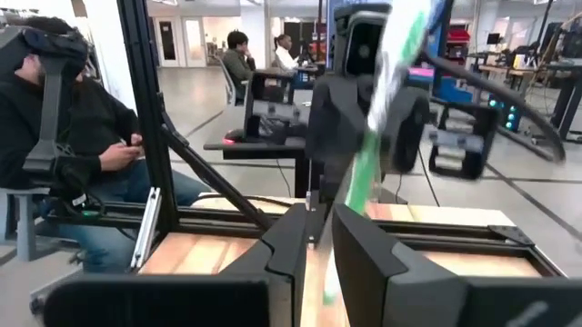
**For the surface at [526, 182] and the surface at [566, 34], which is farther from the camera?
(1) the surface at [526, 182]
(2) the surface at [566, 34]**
2

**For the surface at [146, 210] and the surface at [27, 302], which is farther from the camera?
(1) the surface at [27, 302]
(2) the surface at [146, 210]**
1

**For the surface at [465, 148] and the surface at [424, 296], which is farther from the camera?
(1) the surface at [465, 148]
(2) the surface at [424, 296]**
1

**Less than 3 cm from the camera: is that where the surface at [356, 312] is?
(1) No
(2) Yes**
1

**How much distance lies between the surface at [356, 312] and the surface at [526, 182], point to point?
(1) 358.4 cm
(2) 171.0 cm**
1

